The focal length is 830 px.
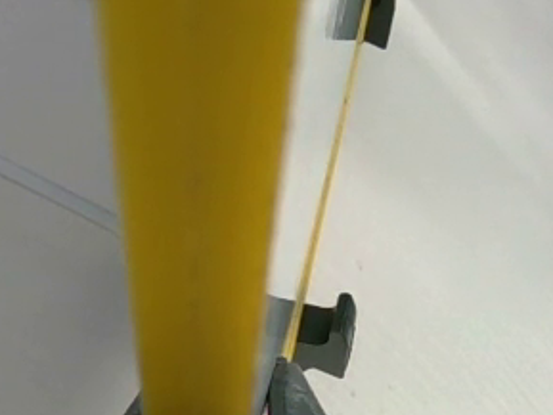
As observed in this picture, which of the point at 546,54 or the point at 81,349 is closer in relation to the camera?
the point at 81,349

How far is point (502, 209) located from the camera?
37.9 cm

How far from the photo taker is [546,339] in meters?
0.367

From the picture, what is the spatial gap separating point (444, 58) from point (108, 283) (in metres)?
0.222

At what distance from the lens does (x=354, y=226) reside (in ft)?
1.015

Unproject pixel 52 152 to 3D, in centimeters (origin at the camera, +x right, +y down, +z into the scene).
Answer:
(-6.5, -1.6, 23.6)

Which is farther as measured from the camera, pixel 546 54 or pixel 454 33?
pixel 546 54

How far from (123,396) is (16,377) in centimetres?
3.1

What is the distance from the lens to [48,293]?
219mm

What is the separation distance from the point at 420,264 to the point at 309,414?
21.9cm

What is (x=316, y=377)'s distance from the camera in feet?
0.889

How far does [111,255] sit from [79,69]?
0.059 metres

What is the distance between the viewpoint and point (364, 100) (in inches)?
13.38

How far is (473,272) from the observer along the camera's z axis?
0.349 meters

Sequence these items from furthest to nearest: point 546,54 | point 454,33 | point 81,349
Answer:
point 546,54 > point 454,33 > point 81,349

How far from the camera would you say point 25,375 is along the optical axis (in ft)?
0.678

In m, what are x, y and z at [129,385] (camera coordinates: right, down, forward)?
(-0.041, 0.050, 0.225)

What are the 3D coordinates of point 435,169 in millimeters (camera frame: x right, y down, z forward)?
(67, -16, 357)

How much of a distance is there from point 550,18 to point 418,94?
0.518ft

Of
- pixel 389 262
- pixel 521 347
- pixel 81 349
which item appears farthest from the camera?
pixel 521 347

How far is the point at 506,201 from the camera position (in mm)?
385

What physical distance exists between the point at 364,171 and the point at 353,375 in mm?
84

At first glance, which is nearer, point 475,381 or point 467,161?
point 475,381
